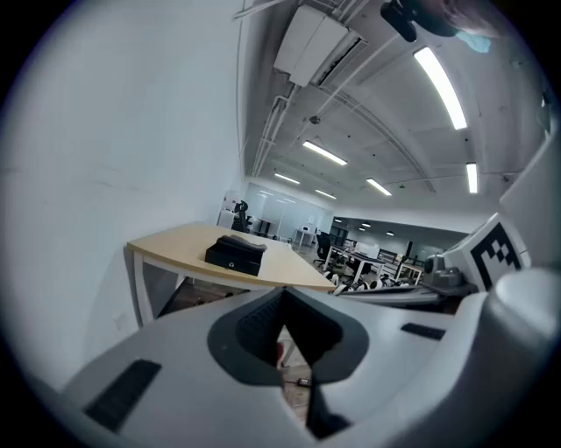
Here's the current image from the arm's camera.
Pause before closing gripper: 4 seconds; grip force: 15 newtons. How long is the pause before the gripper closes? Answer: 4 seconds
How far off is the light wooden table at (174, 241) from whoever took this picture? Answer: 2 ft
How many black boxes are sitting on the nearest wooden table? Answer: There is one black box on it.
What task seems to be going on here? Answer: The gripper seems to be getting ready to work with the item on the nearby table.
Q: distance between the light wooden table at (174, 241) and the point at (225, 260)? Answer: 1 ft
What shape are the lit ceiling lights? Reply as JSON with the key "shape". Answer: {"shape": "long rectangle"}
